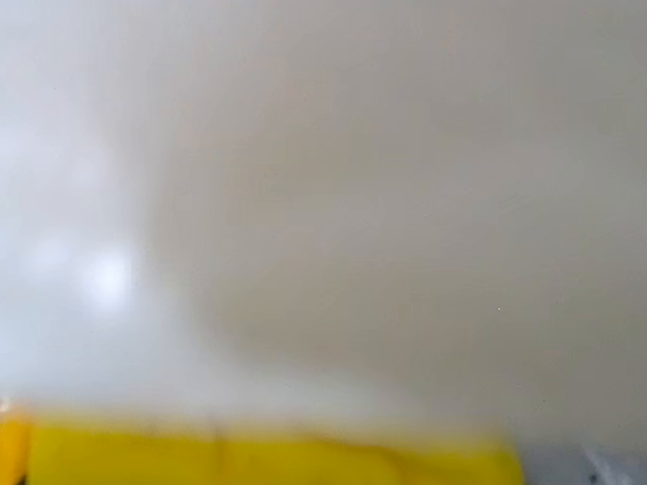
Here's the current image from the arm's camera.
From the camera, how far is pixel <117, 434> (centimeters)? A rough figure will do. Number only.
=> 8
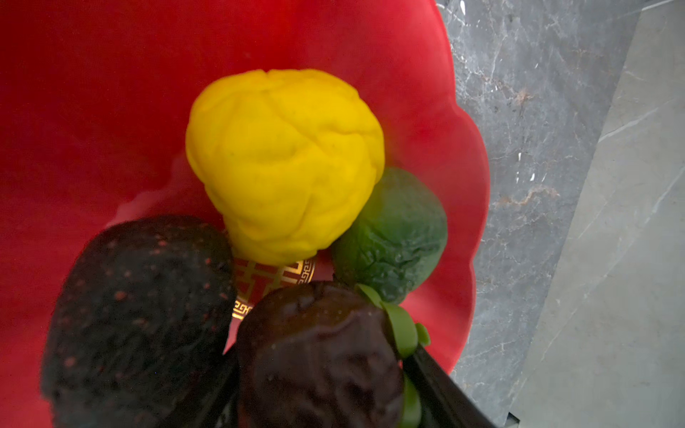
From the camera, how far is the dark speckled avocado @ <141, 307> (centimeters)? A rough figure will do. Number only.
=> 6
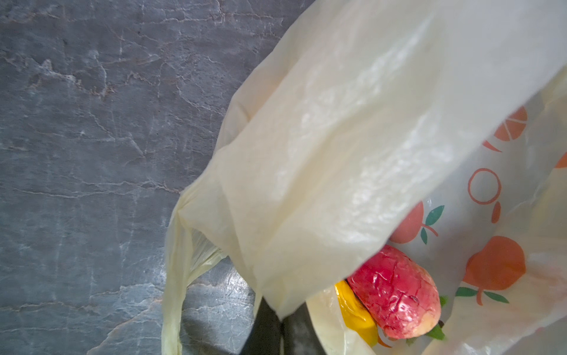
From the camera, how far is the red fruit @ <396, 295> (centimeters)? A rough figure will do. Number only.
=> 13
